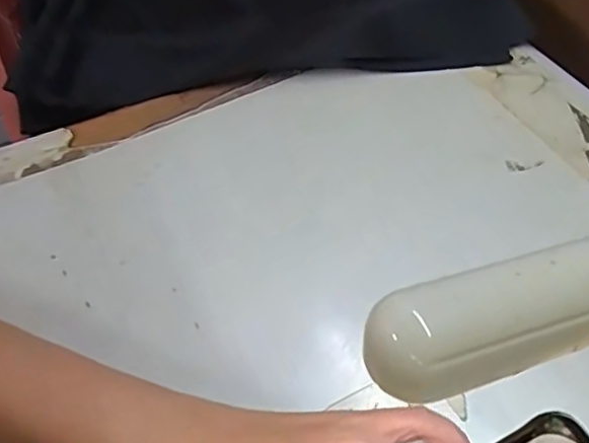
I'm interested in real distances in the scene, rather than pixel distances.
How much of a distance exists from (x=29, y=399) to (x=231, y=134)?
239 mm

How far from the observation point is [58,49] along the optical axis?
512mm

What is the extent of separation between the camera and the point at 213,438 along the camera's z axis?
0.274 meters

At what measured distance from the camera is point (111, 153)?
1.485 ft

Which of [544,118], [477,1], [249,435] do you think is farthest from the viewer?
[477,1]

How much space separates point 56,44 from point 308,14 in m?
0.260

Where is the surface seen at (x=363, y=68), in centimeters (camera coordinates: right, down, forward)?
(5.8, -12.8, 49.6)

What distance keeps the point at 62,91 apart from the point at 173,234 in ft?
0.610

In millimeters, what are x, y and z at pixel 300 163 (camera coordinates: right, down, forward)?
(5, -44, 453)

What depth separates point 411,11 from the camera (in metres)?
0.535

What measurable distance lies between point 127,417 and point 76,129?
256 mm

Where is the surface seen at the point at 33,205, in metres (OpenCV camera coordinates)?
(-0.175, -0.012, 0.426)

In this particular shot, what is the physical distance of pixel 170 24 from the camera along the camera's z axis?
621 millimetres

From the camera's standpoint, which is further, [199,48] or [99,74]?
[199,48]

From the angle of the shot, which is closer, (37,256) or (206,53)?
(37,256)

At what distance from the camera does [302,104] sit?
0.481 meters

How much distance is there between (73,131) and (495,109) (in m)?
0.320

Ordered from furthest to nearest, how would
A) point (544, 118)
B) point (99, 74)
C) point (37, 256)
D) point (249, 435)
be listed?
point (99, 74) → point (544, 118) → point (37, 256) → point (249, 435)

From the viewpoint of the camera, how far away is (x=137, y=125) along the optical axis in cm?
46.7

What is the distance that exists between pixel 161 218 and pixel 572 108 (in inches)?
12.42

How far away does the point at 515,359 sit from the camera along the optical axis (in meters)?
0.128

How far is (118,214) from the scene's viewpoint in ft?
1.371

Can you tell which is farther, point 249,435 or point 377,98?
point 377,98
